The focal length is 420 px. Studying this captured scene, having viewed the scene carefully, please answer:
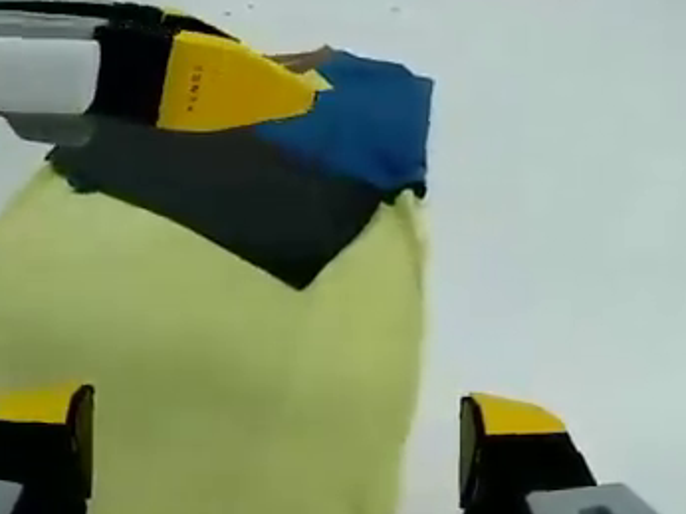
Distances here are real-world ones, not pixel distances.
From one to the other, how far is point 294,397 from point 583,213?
9.13 inches

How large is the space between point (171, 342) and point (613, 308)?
27.1 centimetres

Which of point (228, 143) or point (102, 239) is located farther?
point (228, 143)

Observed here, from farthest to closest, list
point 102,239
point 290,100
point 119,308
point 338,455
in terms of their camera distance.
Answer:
point 102,239, point 119,308, point 338,455, point 290,100

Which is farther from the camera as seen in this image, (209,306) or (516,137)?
(516,137)

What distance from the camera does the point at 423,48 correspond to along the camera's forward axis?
15.81 inches

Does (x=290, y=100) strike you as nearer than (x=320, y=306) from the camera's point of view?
Yes

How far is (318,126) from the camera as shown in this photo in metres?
0.32

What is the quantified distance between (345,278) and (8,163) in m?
0.38

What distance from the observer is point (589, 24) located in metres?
0.46

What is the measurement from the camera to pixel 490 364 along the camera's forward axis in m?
0.21

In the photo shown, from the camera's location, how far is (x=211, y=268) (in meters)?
0.25

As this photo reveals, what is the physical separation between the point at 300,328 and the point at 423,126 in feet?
0.61

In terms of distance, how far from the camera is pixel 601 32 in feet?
1.45

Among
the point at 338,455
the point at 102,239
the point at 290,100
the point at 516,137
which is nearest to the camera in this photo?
the point at 290,100

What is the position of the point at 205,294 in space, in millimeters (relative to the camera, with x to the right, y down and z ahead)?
(-82, 24, 243)

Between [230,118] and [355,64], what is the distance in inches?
11.60

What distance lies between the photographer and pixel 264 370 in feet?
0.71

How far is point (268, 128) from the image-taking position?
0.33 metres

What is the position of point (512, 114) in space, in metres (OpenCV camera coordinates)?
(0.154, -0.119, 0.333)

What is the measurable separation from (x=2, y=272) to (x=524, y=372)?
370 mm

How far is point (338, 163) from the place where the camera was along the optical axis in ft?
0.98

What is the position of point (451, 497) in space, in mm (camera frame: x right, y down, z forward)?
(57, 117, 176)
